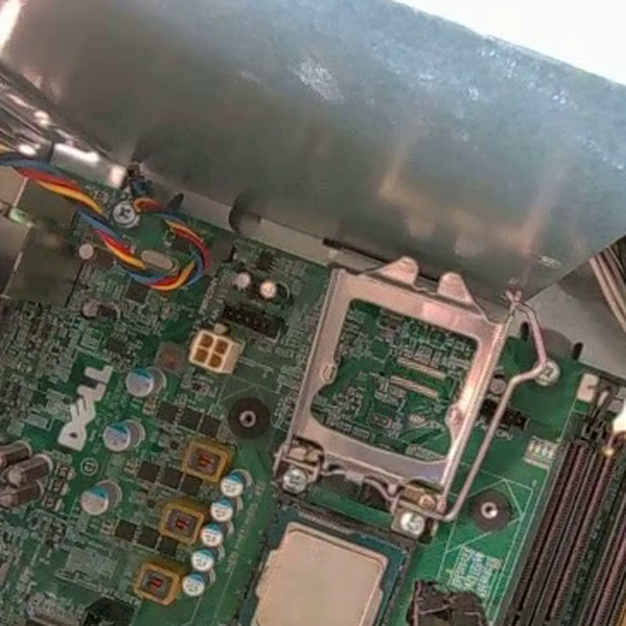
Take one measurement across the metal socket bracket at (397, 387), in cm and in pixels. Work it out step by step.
True span ≈ 4.8 cm
Edges: (309, 361), (477, 412)
Span in the image = √((477 - 309)² + (412 - 361)²) = 176 px
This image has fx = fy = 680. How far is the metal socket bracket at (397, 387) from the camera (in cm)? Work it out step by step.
Depth = focal length × true span / span in the image = 680 × 4.8 / 176 = 18.5 cm
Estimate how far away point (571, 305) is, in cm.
21.4
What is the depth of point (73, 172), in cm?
21.2
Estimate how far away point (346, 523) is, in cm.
19.7
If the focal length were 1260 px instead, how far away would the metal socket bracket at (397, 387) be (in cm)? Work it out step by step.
Depth = focal length × true span / span in the image = 1260 × 4.8 / 176 = 34.4 cm
